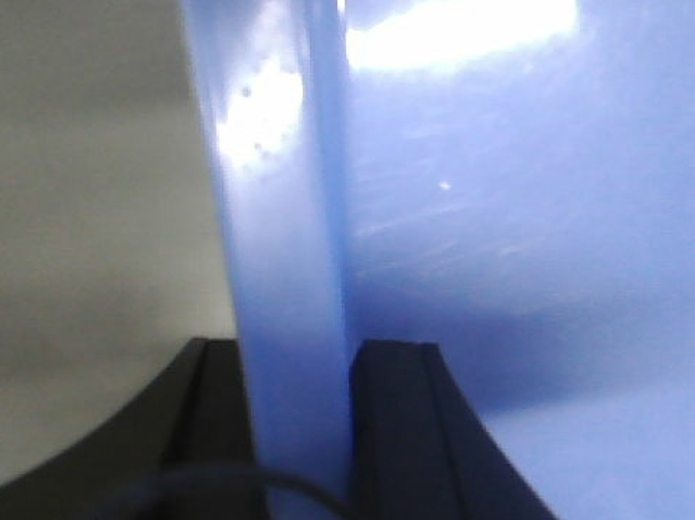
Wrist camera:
> how far is the spot at pixel [320, 483] from the spot at pixel [430, 87] in real life
Give it in centimetres.
6.9 cm
> For the spot at pixel [506, 506] and the spot at pixel [447, 304], whose distance to the camera is larger?
the spot at pixel [447, 304]
> I'm trying to tell which is farther from the camera, the spot at pixel [558, 468] or the spot at pixel [320, 483].
the spot at pixel [558, 468]
> Under 30 cm from the camera, the spot at pixel [430, 87]? Yes or no?
yes
> Let me know the depth of the spot at pixel [462, 277]. Give it in centimetres.
13.6 cm
> From this vantage point, how far off is the spot at pixel [636, 326] in centimetres?
14.2 cm
